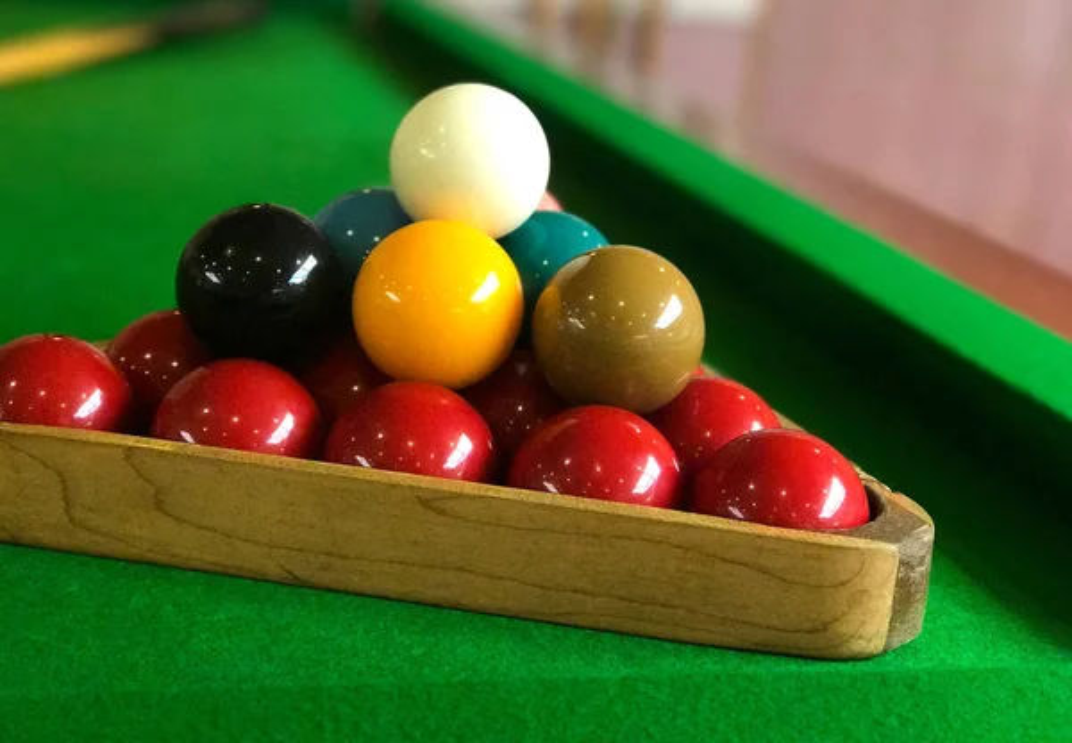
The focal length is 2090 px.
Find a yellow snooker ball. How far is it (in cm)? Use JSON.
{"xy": [438, 304], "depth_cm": 65.8}
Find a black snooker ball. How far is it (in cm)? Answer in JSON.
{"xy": [259, 284], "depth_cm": 66.4}
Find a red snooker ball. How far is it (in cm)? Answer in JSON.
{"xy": [781, 483], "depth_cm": 60.0}
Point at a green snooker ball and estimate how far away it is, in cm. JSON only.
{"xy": [547, 249], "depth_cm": 70.7}
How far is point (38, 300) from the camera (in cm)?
86.0
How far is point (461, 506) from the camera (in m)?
0.596
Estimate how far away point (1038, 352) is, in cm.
70.7
